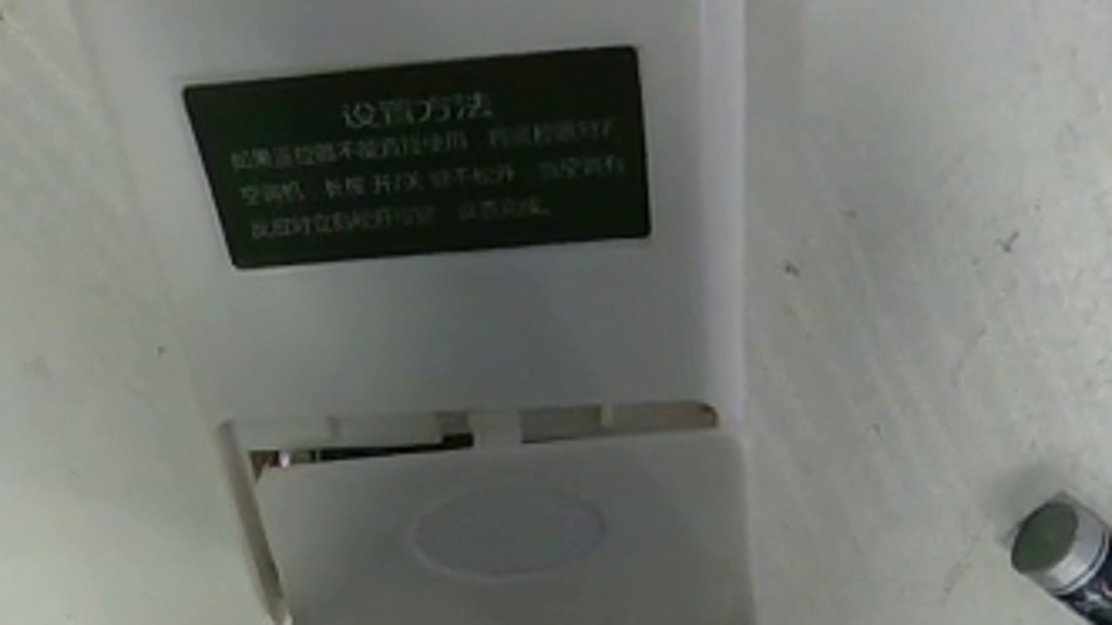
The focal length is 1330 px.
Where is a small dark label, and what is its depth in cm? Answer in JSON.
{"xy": [519, 152], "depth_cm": 10.8}
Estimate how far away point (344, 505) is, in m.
0.134
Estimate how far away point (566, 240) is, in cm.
11.3
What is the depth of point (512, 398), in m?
0.125
